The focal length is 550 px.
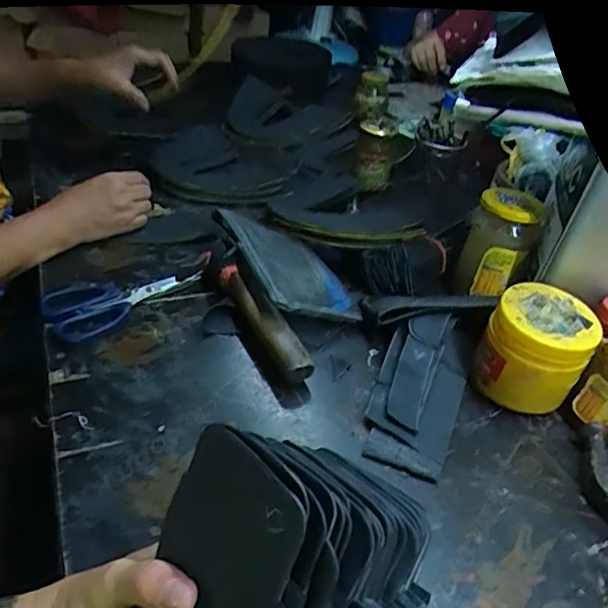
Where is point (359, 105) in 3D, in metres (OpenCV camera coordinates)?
(0.101, -0.361, 1.005)

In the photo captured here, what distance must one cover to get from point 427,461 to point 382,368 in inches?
4.22

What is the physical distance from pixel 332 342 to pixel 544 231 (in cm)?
26.0

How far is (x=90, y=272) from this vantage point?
65.6 centimetres

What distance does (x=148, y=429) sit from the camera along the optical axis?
477 mm

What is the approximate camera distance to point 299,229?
666 millimetres

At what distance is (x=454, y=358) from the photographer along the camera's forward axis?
1.823 feet

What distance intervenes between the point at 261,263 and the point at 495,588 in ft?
1.194

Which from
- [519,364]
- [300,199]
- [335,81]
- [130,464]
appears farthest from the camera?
[335,81]

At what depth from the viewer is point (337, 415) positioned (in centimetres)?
50.5

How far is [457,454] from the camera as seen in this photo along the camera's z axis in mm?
490

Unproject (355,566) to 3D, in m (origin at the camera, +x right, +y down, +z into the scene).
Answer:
(0.023, 0.119, 0.251)

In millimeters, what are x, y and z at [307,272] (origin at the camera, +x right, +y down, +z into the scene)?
(4, -37, 638)

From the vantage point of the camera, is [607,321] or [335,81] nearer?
[607,321]

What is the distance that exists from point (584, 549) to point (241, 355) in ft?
1.114

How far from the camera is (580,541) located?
440 mm

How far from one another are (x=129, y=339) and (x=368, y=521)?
37.0 centimetres

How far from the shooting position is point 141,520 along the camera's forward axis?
0.408 metres

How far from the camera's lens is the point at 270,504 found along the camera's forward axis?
0.804 ft

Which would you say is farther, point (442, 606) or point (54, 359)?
point (54, 359)

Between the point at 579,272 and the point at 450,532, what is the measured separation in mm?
292

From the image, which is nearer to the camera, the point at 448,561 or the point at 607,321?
the point at 448,561

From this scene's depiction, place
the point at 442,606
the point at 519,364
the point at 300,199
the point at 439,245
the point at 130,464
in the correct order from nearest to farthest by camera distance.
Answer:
the point at 442,606, the point at 130,464, the point at 519,364, the point at 439,245, the point at 300,199
